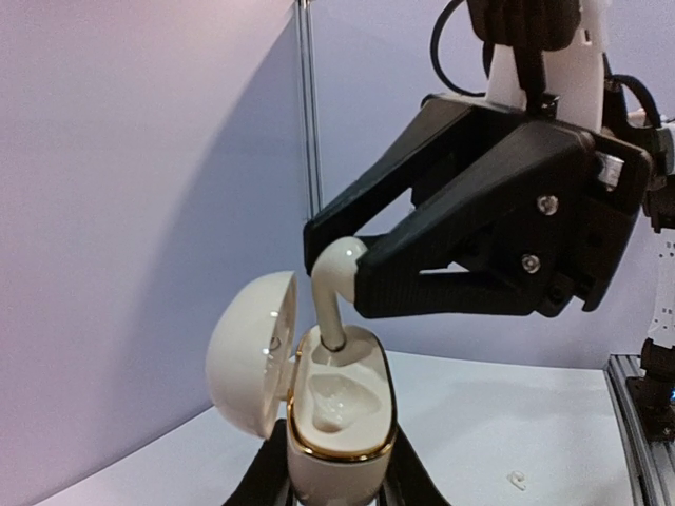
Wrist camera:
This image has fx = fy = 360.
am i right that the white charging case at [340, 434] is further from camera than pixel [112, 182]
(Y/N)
N
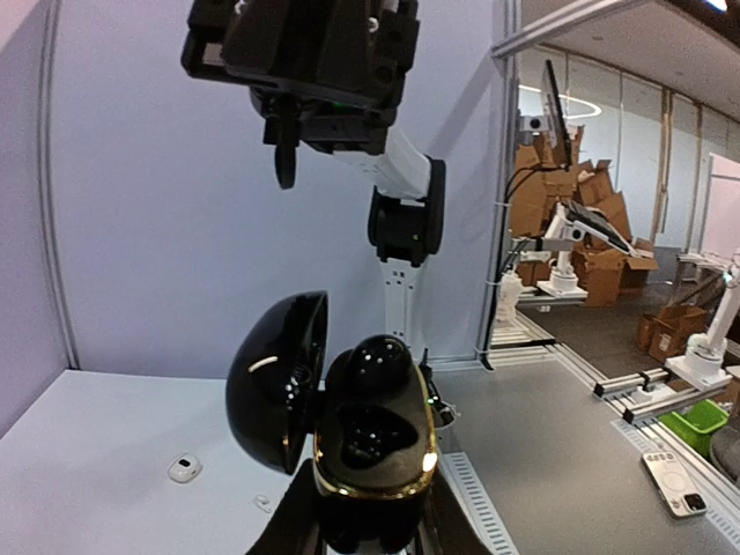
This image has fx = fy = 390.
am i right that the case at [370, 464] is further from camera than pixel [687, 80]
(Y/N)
N
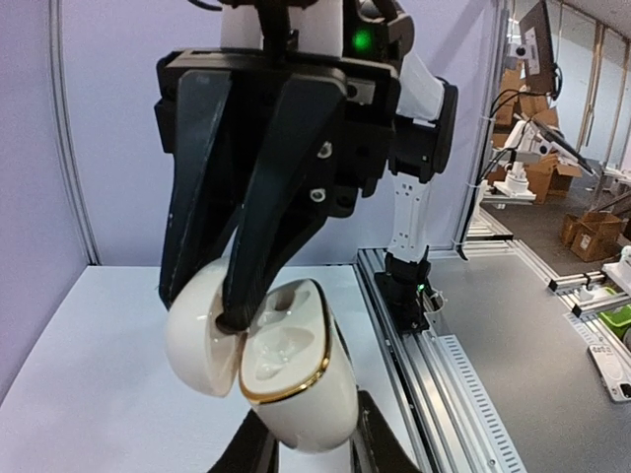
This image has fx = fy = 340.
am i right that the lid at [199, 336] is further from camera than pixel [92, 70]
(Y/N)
N
